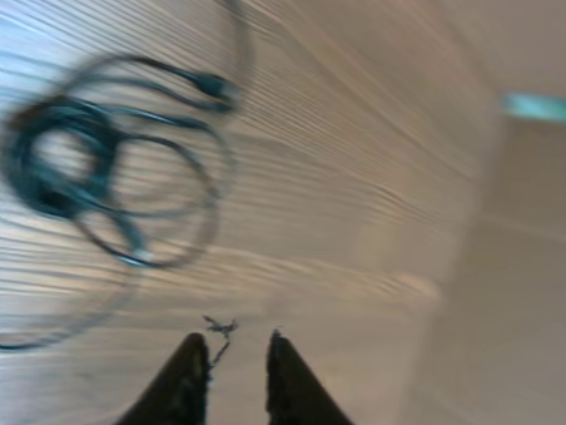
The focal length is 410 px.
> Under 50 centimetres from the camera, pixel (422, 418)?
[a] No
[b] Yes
[a] No
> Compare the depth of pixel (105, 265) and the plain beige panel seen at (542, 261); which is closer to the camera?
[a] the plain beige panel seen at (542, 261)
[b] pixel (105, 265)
[b] pixel (105, 265)
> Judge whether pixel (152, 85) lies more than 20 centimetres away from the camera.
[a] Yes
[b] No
[a] Yes
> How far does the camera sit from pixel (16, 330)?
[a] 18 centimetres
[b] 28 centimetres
[b] 28 centimetres
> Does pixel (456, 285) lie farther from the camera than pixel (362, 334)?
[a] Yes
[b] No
[a] Yes
